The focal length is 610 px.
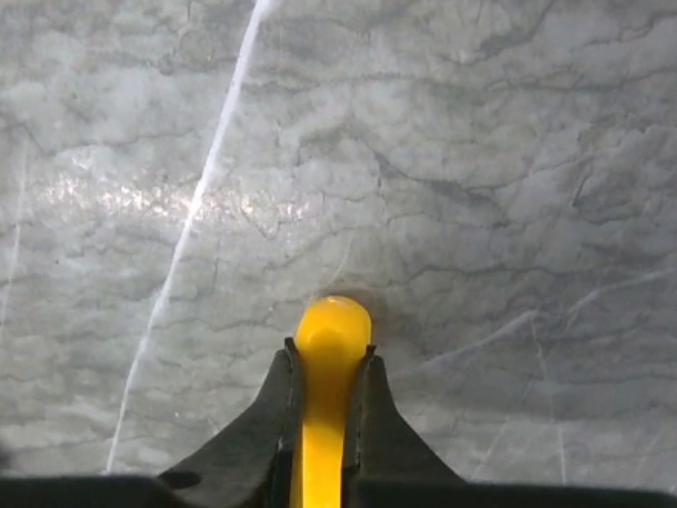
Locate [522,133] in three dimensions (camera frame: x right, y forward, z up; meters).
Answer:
(0.039, 0.128, 0.025)

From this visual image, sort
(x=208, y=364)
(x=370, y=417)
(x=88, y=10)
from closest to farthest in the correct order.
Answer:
1. (x=370, y=417)
2. (x=88, y=10)
3. (x=208, y=364)

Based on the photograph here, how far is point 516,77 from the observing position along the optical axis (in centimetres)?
12.4

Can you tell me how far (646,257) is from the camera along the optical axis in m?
0.133

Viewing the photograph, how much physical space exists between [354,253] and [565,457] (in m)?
0.080

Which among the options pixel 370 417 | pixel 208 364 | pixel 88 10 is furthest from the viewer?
pixel 208 364

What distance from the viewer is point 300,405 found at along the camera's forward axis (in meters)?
0.106

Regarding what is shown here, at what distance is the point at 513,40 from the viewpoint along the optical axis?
0.122 meters

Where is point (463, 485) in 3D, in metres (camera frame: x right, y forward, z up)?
(0.007, 0.034, -0.013)

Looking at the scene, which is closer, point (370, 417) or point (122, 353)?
point (370, 417)

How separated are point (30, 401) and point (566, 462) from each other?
155 mm

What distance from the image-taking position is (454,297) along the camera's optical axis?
0.474 feet

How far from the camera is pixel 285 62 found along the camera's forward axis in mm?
130

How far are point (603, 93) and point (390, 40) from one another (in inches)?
1.75

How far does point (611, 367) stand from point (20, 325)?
0.157m

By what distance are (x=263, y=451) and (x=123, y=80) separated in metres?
0.092

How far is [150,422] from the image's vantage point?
175 mm

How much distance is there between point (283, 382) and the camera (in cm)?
12.1

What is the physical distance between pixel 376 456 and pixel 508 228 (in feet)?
0.233

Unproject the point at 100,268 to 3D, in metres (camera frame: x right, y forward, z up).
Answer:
(-0.061, 0.157, -0.004)

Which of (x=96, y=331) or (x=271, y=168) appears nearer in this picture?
(x=271, y=168)

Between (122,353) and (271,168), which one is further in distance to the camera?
(122,353)

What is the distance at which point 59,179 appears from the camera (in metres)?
0.149
